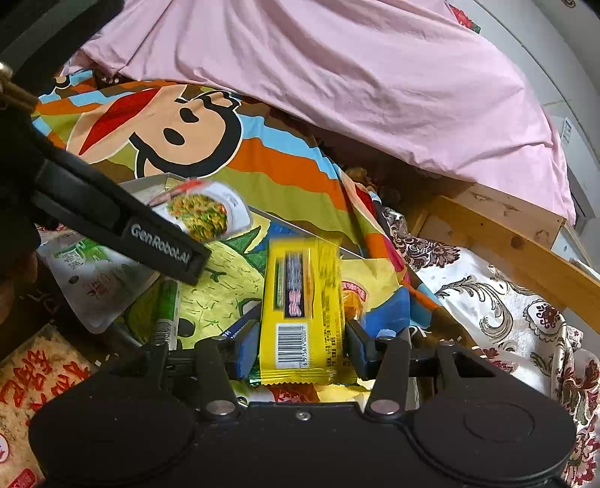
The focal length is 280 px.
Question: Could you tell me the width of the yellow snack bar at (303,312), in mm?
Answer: 42 mm

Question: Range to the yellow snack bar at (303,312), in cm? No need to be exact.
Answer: 14 cm

